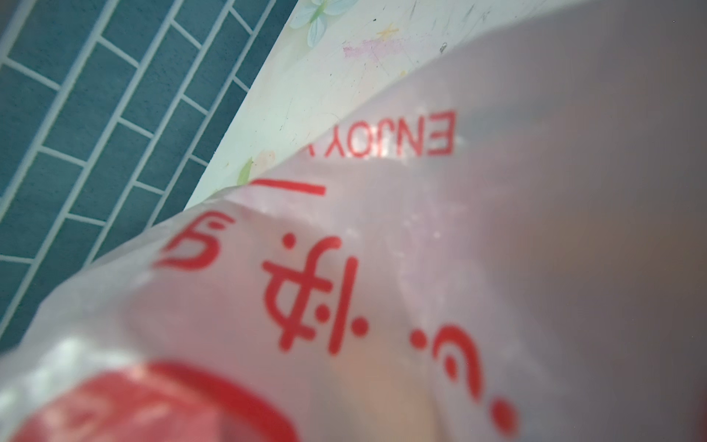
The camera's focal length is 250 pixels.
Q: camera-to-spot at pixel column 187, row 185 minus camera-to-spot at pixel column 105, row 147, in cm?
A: 8.0 cm.
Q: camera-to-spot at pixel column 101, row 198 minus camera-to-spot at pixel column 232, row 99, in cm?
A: -6.1 cm.
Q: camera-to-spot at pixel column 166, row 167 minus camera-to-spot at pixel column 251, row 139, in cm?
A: 5.0 cm.
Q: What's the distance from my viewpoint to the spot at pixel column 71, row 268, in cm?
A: 32.0 cm.
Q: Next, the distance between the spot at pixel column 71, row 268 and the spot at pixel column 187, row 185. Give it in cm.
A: 16.6 cm.
